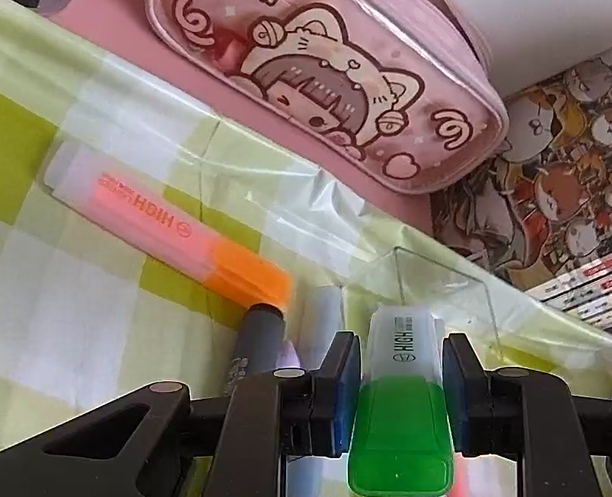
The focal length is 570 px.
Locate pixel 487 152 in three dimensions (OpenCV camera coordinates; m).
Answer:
(0.113, -0.060, 0.341)

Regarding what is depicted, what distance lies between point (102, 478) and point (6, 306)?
137 millimetres

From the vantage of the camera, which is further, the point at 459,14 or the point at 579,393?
the point at 579,393

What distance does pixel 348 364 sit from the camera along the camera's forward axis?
125 millimetres

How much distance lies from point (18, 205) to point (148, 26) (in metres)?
0.141

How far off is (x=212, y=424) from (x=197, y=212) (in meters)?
0.174

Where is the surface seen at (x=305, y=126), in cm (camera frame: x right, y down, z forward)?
(-0.1, -6.9, 32.1)

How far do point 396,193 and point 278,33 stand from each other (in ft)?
0.478

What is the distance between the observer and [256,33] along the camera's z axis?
275 mm

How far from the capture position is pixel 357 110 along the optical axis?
31.1 centimetres

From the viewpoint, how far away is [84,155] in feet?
0.704

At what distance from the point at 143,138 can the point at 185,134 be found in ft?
0.066

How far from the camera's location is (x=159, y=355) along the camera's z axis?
0.216 m

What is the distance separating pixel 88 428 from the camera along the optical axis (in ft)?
0.282

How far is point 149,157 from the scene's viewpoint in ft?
0.835

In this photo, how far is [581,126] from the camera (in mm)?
336

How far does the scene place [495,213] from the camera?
35.1 cm

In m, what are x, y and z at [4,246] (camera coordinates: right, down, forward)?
(-0.114, 0.001, 0.192)

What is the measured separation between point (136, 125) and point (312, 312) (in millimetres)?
119

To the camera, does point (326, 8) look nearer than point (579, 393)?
Yes

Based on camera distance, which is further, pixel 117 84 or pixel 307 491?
pixel 117 84

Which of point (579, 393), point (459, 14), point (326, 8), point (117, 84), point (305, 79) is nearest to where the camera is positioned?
point (117, 84)

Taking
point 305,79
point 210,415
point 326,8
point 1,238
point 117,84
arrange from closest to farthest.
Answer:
1. point 210,415
2. point 1,238
3. point 117,84
4. point 326,8
5. point 305,79
